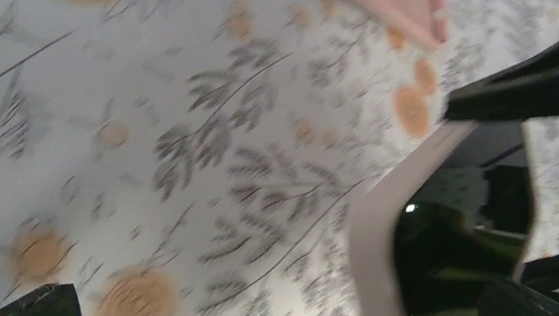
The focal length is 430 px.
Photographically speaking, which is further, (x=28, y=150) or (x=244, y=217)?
(x=244, y=217)

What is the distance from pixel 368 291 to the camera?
0.374 ft

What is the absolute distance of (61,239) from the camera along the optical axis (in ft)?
0.46

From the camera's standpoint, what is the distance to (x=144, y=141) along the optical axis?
166 millimetres

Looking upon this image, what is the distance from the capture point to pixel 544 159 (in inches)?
16.84

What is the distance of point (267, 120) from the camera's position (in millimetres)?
209

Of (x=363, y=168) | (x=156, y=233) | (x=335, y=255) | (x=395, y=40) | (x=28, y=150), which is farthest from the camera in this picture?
(x=395, y=40)

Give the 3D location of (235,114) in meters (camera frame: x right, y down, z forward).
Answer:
(-0.021, -0.020, 0.197)

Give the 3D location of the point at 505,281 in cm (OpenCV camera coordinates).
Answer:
(4.6, 2.5, 8.8)

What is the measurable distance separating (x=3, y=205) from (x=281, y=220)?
0.368 ft

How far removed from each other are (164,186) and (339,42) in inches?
5.87

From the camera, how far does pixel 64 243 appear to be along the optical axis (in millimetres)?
139

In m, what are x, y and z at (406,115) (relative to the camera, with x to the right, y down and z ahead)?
(0.085, -0.028, 0.288)

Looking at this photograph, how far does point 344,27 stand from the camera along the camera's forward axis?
26.8 cm

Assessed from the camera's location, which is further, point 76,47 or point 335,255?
point 335,255

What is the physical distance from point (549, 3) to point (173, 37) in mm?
593

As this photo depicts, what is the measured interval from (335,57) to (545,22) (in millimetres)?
437

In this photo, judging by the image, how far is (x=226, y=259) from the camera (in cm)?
17.7

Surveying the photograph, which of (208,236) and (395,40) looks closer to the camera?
(208,236)

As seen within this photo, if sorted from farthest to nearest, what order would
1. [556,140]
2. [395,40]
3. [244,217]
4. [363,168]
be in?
[556,140] > [395,40] > [363,168] > [244,217]

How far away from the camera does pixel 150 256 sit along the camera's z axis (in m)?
0.16

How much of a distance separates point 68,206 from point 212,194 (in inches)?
2.24
